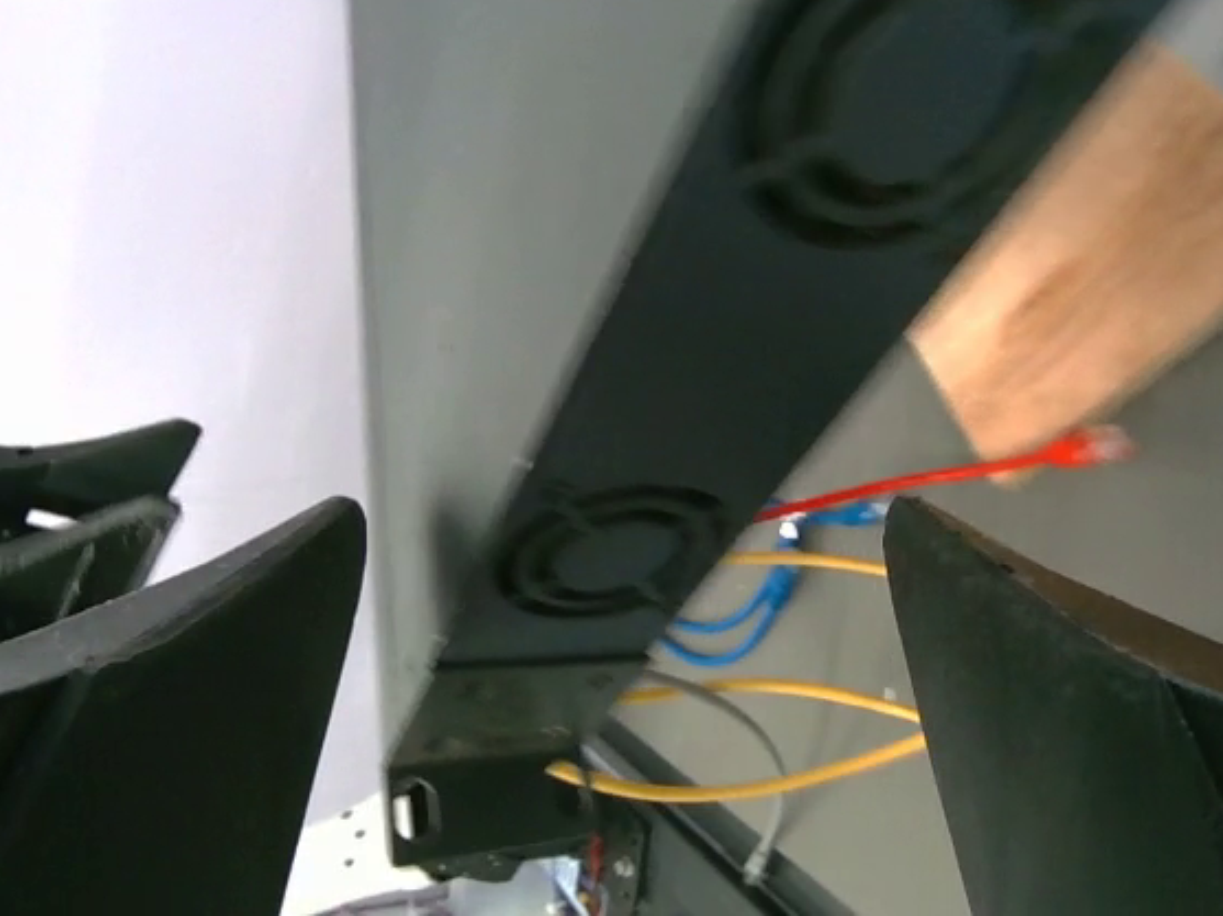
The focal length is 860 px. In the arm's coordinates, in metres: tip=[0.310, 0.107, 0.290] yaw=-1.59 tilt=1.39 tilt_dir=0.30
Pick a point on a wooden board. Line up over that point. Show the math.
Wooden board: pixel (1182, 196)
Where the gripper would land: (626, 512)
Error right in the picture ≈ -0.014 m (measured in the arm's xy plane; from this camera angle, the point appears right of the landing spot)
Error up in the picture ≈ 0.155 m
Picture right, in the arm's axes = (cos(yaw), sin(yaw)) = (cos(-1.59), sin(-1.59)) = (-0.019, -1.000)
Picture up, in the arm's axes = (-sin(yaw), cos(yaw)) = (1.000, -0.019)
Move = error right · picture right + error up · picture up = -0.014 · (-0.019, -1.000) + 0.155 · (1.000, -0.019) = (0.155, 0.011) m
New position = tip + move = (0.310, 0.107) + (0.155, 0.011) = (0.465, 0.118) m
Length of the move = √(0.155² + 0.011²) = 0.155 m
Lined up before moving (within 0.02 m)? 0.155 ≥ 0.02, so no
